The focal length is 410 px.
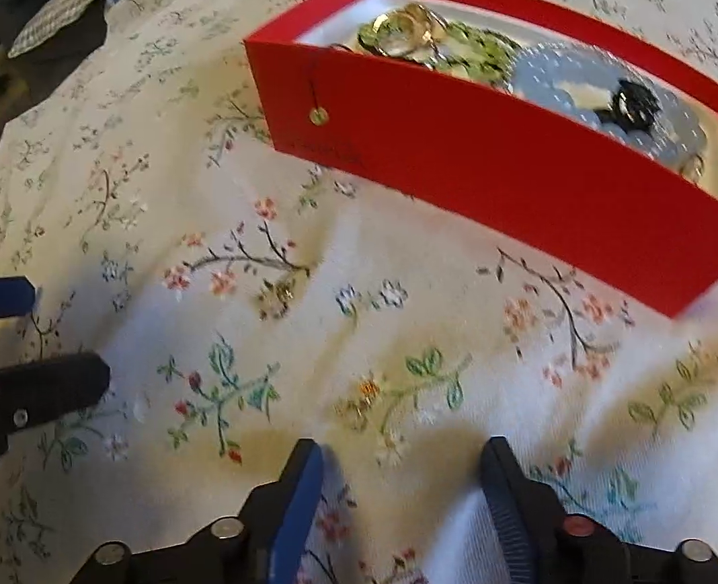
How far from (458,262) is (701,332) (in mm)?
98

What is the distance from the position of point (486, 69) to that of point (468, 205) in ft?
0.177

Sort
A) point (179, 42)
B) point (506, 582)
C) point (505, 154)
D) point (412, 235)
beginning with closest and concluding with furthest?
point (506, 582) → point (505, 154) → point (412, 235) → point (179, 42)

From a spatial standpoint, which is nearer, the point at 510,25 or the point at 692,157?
the point at 692,157

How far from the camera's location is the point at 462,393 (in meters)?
0.120

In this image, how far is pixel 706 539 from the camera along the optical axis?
0.268 feet

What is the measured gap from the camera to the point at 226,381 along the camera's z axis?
0.421 feet

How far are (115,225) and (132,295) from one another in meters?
0.046

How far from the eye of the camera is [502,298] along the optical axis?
0.130 m

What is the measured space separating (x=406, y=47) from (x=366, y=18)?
4.2cm

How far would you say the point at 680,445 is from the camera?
3.87 inches

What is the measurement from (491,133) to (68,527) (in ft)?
0.630

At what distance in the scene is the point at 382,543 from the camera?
10.1 centimetres

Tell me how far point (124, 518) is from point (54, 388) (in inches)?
1.89

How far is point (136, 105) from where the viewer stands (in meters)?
0.226

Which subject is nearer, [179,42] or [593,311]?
[593,311]

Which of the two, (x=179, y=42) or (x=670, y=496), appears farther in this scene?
(x=179, y=42)

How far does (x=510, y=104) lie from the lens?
0.098 m

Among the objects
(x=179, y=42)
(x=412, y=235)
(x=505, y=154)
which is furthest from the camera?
(x=179, y=42)

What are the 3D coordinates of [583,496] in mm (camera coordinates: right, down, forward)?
(66, 60, 99)

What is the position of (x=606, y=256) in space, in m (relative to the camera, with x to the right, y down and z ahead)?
(0.081, -0.014, 0.119)

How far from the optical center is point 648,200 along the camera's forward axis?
94 millimetres

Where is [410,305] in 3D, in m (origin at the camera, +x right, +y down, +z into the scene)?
(0.017, 0.004, 0.134)
